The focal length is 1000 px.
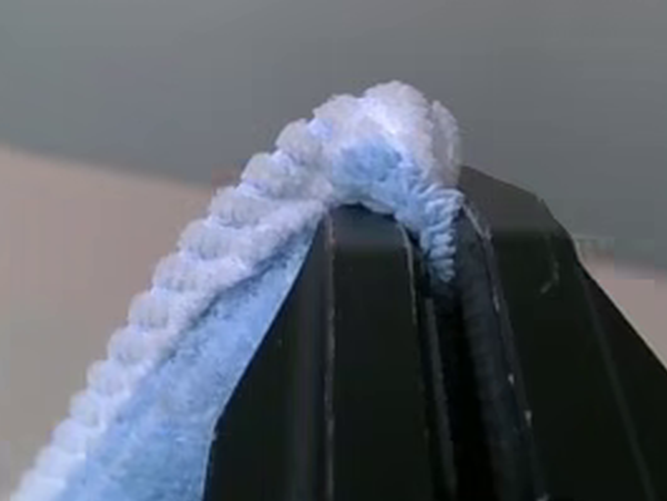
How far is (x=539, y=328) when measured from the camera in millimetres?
71

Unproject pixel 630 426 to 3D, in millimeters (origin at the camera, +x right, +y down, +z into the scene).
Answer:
(20, 11, 66)

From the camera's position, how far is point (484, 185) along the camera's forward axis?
0.088 metres

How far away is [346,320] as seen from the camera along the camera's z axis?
0.231ft

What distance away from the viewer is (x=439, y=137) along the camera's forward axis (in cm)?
9.7

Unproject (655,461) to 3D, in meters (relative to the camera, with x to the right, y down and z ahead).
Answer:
(0.021, 0.013, 0.065)

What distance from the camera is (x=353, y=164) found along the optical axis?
0.305ft

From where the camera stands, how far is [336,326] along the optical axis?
70mm

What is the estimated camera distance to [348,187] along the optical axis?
0.092m

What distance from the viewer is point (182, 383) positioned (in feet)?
0.316

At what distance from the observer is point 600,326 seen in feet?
0.237

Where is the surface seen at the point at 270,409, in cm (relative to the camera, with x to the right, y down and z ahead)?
(-0.4, 1.1, 6.8)
